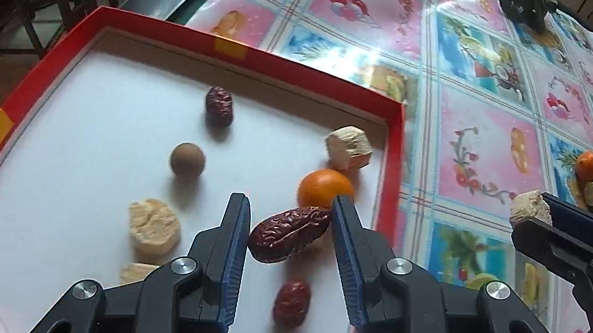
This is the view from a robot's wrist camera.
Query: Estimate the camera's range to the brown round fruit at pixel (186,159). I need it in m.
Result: 0.179 m
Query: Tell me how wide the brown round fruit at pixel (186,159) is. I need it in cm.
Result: 2.0 cm
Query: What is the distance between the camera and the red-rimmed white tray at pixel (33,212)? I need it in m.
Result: 0.159 m
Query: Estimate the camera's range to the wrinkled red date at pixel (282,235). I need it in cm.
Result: 11.2 cm
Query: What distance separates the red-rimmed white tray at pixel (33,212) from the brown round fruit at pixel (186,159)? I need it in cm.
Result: 11.2 cm
